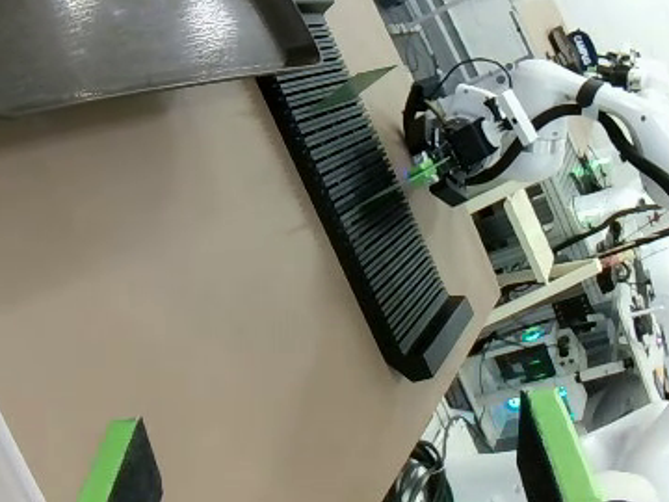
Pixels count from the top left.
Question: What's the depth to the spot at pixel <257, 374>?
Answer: 57.5 centimetres

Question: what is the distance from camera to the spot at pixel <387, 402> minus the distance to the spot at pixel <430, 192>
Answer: -22.4 centimetres

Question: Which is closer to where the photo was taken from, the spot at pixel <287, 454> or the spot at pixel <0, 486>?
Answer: the spot at pixel <0, 486>

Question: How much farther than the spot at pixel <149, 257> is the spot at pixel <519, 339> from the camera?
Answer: 237.0 centimetres

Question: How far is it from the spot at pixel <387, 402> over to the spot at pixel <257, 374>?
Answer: 20.8 centimetres

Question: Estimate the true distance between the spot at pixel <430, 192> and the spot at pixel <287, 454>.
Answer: 49.6 centimetres

